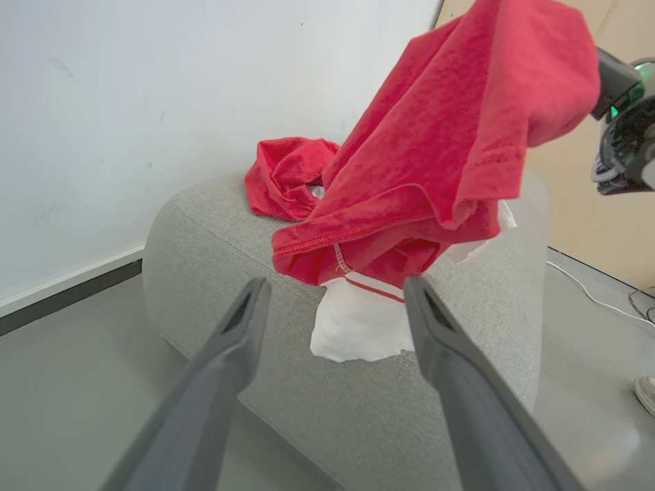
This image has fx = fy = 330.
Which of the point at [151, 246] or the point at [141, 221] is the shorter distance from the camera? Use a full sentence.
The point at [151, 246] and the point at [141, 221] differ in depth, and the closer of them is the point at [151, 246].

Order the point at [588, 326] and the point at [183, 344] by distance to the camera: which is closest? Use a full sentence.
Between the point at [588, 326] and the point at [183, 344], the one closer to the camera is the point at [183, 344].

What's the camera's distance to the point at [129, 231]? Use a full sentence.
The distance from the camera to the point at [129, 231] comes out to 708 millimetres.

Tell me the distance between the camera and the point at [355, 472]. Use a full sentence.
The z-distance from the camera to the point at [355, 472] is 387 millimetres.

